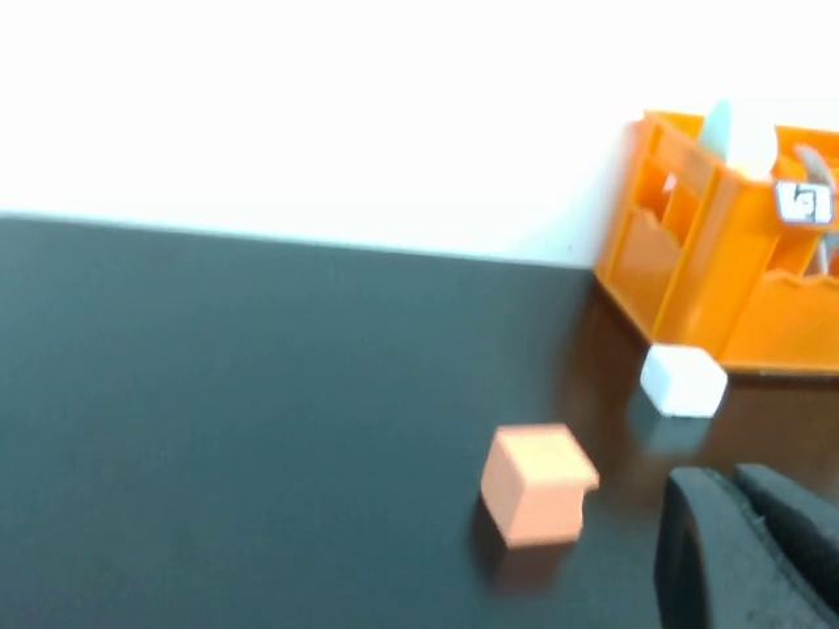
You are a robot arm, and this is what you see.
Prompt: For this image, determine the depth of the orange cube seen at 540,475. Roughly is fine. Spell it out.
Response: Thirty-five centimetres.

Prompt: Check whether the orange cube seen at 540,475 measures more than 10 centimetres from side to side.
Response: No.

